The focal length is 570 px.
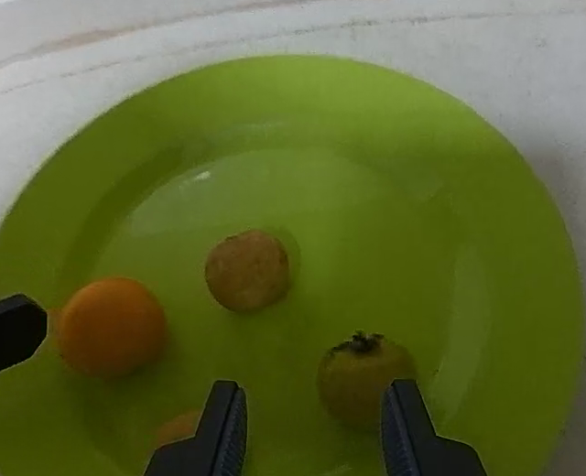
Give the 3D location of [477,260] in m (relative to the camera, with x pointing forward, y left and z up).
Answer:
(0.192, -0.065, -0.008)

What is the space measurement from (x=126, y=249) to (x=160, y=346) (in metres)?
0.053

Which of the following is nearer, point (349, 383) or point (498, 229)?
point (349, 383)

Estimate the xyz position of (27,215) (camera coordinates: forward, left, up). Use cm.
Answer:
(21.7, 11.0, 0.9)

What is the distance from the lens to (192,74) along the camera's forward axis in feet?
0.807

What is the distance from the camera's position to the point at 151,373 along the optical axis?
19.0 cm

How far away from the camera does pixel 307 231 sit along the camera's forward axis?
0.703 feet

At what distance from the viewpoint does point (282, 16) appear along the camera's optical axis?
0.980 feet

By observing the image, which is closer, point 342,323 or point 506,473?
point 506,473

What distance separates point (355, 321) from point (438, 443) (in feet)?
0.325

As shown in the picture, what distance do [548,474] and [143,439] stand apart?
13.5 cm

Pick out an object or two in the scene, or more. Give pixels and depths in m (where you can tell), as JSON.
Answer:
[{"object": "dark calyx", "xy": [362, 342], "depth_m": 0.162}, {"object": "brownish round fruit", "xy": [248, 270], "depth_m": 0.183}, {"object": "small orange-brown fruit", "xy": [179, 427]}, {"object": "green plate", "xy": [489, 201], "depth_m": 0.199}]

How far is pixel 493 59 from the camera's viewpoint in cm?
26.4

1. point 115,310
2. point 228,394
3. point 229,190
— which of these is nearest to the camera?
point 228,394

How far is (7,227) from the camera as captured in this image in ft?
0.699

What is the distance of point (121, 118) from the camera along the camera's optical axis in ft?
0.786

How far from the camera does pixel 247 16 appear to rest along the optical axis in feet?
0.991
